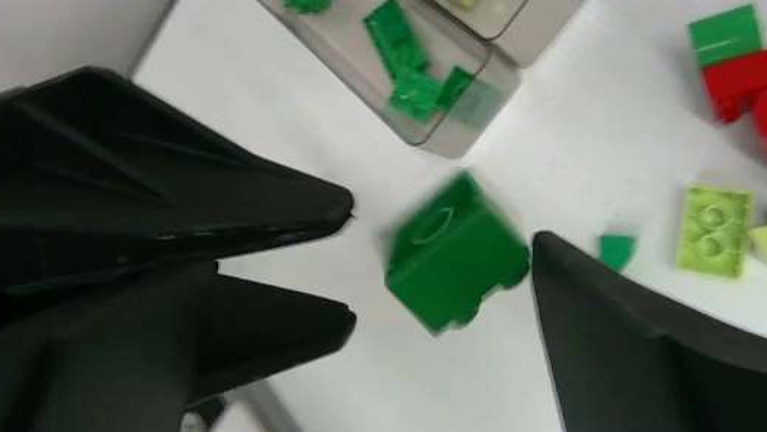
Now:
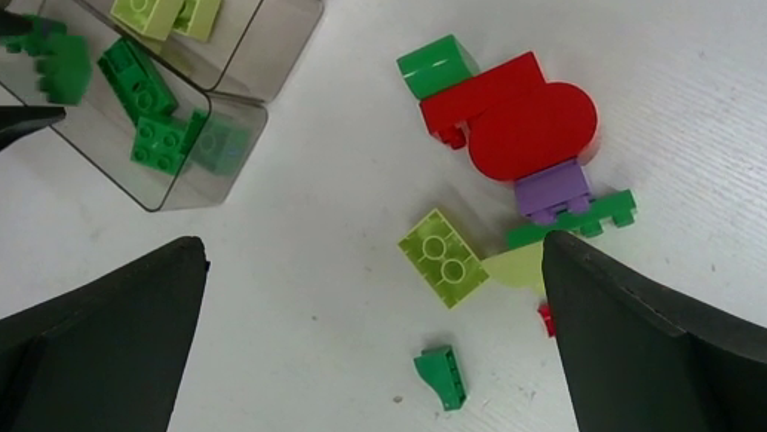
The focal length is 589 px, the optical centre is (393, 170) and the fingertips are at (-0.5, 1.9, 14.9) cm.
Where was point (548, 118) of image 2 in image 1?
out of view
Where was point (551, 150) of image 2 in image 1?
out of view
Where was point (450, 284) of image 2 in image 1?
[702, 259]
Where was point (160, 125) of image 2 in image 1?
[422, 76]
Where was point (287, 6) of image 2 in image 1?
out of view
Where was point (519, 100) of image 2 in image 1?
out of view
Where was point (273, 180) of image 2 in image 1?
[516, 141]
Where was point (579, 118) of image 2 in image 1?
out of view
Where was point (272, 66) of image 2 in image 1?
[539, 31]
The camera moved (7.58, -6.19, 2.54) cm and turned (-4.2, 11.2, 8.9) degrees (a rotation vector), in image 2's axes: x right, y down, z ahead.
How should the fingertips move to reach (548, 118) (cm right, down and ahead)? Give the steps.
In image 1: out of view, so can't triangulate
Estimated depth ≈ 27.9 cm
Right of the camera = (x - centre x) · depth / focal length = (548 - 393) · 27.9 / 589 = 7.3 cm
Down from the camera = (y - centre y) · depth / focal length = (118 - 170) · 27.9 / 589 = -2.5 cm
From the fingertips = (right, down, depth) - fingertips = (7.3, -2.5, 27.9) - (-0.5, 1.9, 14.9) = (7.8, -4.4, 13.0) cm
Between the fingers? no
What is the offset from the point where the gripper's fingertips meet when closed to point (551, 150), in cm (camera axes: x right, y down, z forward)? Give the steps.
In image 1: out of view, so can't triangulate
Estimated depth ≈ 27.6 cm
Right of the camera = (x - centre x) · depth / focal length = (551 - 393) · 27.6 / 589 = 7.4 cm
Down from the camera = (y - centre y) · depth / focal length = (150 - 170) · 27.6 / 589 = -0.9 cm
From the fingertips = (right, down, depth) - fingertips = (7.4, -0.9, 27.6) - (-0.5, 1.9, 14.9) = (7.9, -2.8, 12.7) cm
Between the fingers? no
